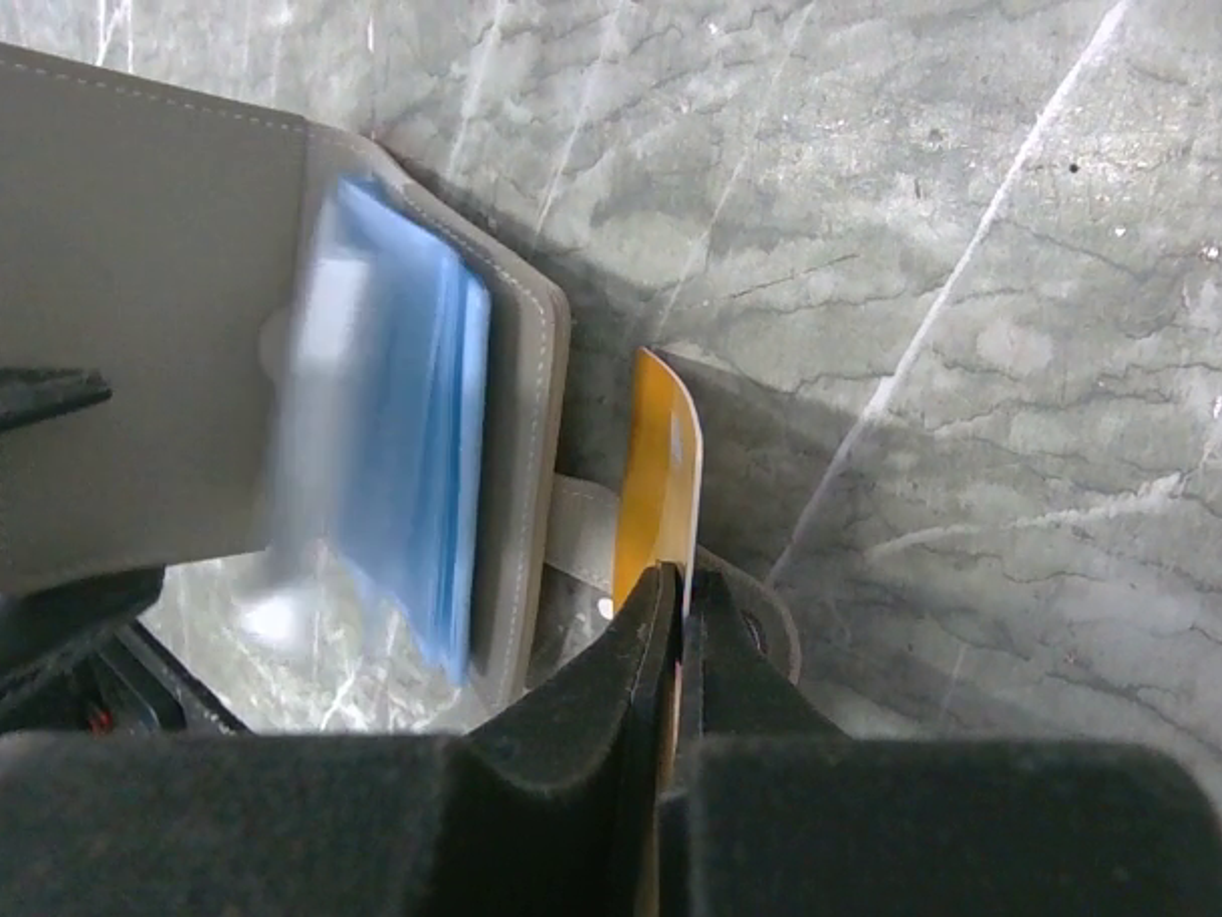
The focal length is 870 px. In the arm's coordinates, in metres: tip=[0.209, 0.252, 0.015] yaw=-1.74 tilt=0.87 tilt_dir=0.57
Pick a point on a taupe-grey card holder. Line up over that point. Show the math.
Taupe-grey card holder: at (147, 181)
Going straight down, the gripper lands at: (729, 569)
Gap right in the image ~ -0.115 m
Gap up in the image ~ 0.070 m
Image right, in the arm's axes = (cos(yaw), sin(yaw)) = (cos(-1.74), sin(-1.74)) = (-0.168, -0.986)
Image up, in the arm's axes = (-sin(yaw), cos(yaw)) = (0.986, -0.168)
Move = gap right * image right + gap up * image up = -0.115 * (-0.168, -0.986) + 0.070 * (0.986, -0.168) = (0.088, 0.102) m
Target = tip + move = (0.209, 0.252) + (0.088, 0.102) = (0.297, 0.354) m
Distance to move = sqrt(0.088**2 + 0.102**2) = 0.135 m
Lined up before moving (within 0.02 m)? 0.135 >= 0.02, so no
